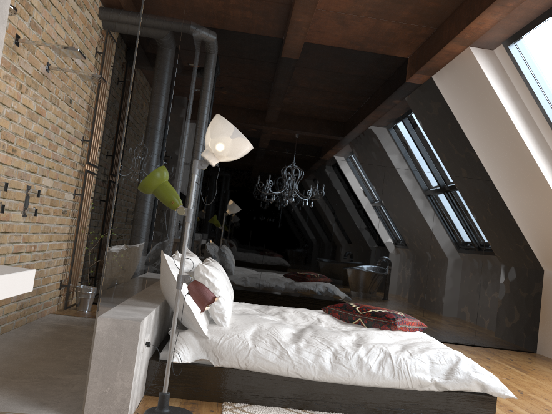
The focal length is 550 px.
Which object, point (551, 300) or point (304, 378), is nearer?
point (304, 378)

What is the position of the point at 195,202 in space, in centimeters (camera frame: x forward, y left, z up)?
(623, 90, 5)

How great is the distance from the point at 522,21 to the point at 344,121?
2.29 metres

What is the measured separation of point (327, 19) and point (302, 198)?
6.65 feet

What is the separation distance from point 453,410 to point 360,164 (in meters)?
3.73

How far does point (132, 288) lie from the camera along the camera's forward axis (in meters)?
3.56

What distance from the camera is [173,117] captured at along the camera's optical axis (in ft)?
14.3

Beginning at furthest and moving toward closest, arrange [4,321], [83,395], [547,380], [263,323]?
[547,380]
[4,321]
[263,323]
[83,395]

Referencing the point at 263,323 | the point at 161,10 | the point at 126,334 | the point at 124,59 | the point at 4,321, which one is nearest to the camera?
the point at 126,334

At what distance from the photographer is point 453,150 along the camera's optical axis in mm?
6697

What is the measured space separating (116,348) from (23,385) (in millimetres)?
814

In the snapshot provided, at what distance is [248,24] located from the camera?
20.7 feet

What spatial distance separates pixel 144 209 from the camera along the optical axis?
11.8ft

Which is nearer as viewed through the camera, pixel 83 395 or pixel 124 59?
pixel 83 395

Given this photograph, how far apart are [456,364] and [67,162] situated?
3.86 metres

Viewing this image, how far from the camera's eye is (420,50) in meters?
6.24

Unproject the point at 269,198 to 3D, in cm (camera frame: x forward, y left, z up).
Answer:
(651, 8, 10)

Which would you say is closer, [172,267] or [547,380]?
[172,267]

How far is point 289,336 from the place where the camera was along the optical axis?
11.5 feet

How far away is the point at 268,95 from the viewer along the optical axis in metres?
6.57

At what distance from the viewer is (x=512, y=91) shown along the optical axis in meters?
5.65

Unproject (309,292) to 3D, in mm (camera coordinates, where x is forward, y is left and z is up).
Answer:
(6485, -392, -1001)

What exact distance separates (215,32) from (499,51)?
318 cm
